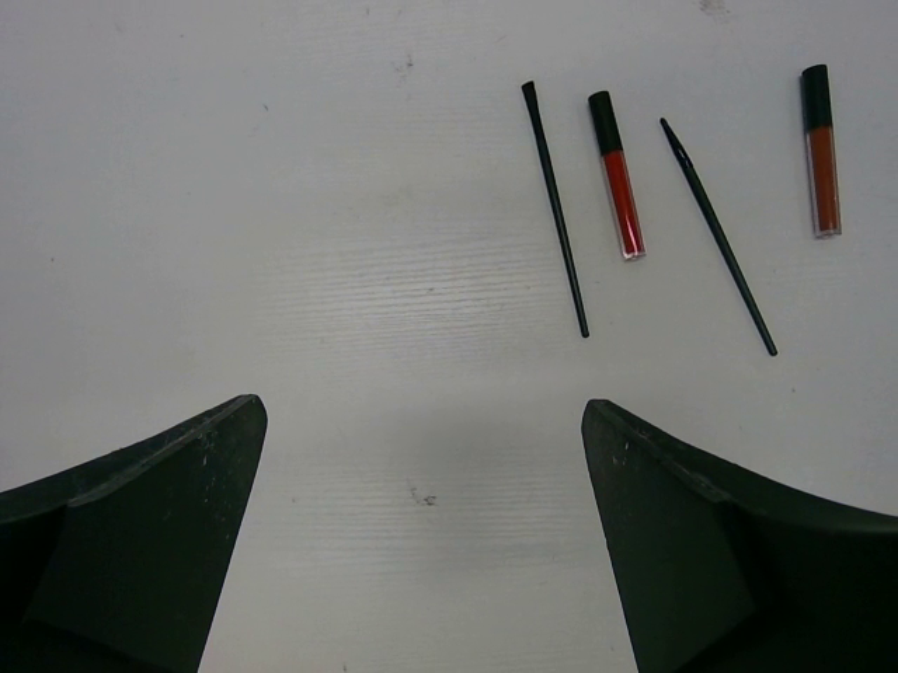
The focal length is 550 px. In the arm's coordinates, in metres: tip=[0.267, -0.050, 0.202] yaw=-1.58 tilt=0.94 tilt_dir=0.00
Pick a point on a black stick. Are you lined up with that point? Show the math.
Black stick: at (681, 154)
Spot straight below the gripper: (438, 391)
Offset right in the image ≈ 0.149 m
Offset up in the image ≈ 0.146 m
Image right, in the arm's axes = (cos(yaw), sin(yaw)) = (cos(-1.58), sin(-1.58)) = (-0.009, -1.000)
Image up, in the arm's axes = (-sin(yaw), cos(yaw)) = (1.000, -0.009)
Move = offset right × image right + offset up × image up = 0.149 × (-0.009, -1.000) + 0.146 × (1.000, -0.009) = (0.145, -0.150) m
Goal = tip + move = (0.267, -0.050) + (0.145, -0.150) = (0.412, -0.200) m
Distance to move = √(0.145² + (-0.150)²) = 0.209 m
Lined up (within 0.02 m)? 0.209 ≥ 0.02, so no
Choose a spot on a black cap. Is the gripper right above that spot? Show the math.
Black cap: at (815, 77)
Spot straight below the gripper: (438, 391)
Offset right in the image ≈ 0.226 m
Offset up in the image ≈ 0.189 m
Image right, in the arm's axes = (cos(yaw), sin(yaw)) = (cos(-1.58), sin(-1.58)) = (-0.009, -1.000)
Image up, in the arm's axes = (-sin(yaw), cos(yaw)) = (1.000, -0.009)
Move = offset right × image right + offset up × image up = 0.226 × (-0.009, -1.000) + 0.189 × (1.000, -0.009) = (0.187, -0.228) m
Goal = tip + move = (0.267, -0.050) + (0.187, -0.228) = (0.454, -0.278) m
Distance to move = √(0.187² + (-0.228)²) = 0.295 m
Lined up (within 0.02 m)? 0.295 ≥ 0.02, so no
